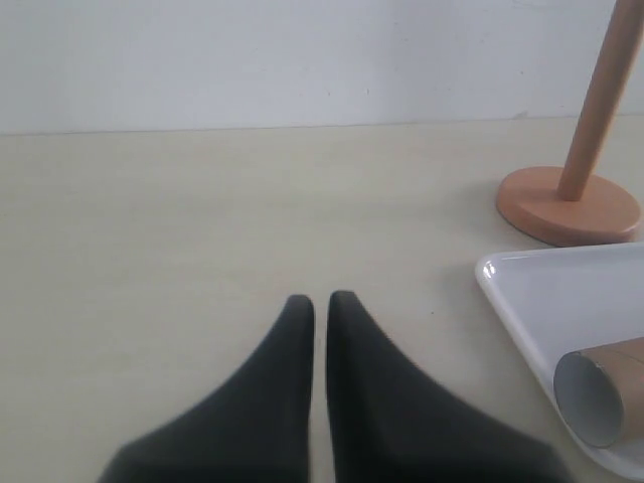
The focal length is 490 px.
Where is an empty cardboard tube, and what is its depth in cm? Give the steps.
Position in the image: (605, 388)
Endpoints: (598, 346), (598, 447)
Apparent span = 447 − 346 = 101 px
Physical span ≈ 5.5 cm
Distance = focal length × physical span ÷ apparent span = 490 × 5.5 ÷ 101 = 26.7 cm
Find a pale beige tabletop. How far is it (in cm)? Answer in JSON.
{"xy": [201, 222], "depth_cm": 48.6}
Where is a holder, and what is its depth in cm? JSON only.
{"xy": [568, 201], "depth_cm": 48.5}
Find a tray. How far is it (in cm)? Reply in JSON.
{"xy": [524, 293], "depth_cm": 39.5}
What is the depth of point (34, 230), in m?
0.475
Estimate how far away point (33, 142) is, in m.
0.648
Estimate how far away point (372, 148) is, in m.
0.634
